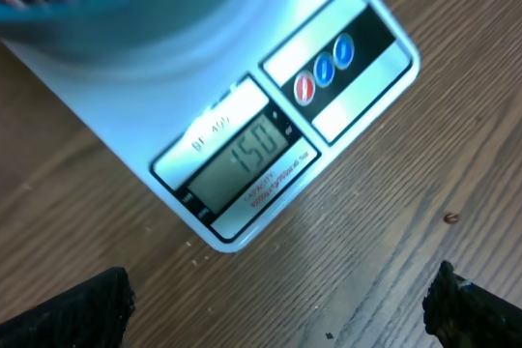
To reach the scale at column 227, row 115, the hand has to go left.
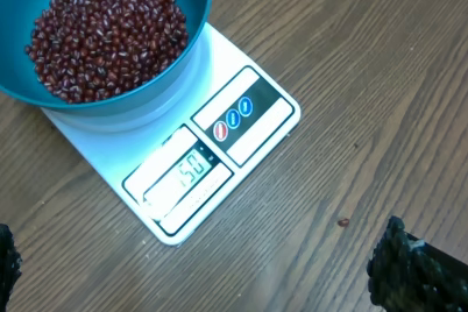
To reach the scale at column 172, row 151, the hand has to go left.
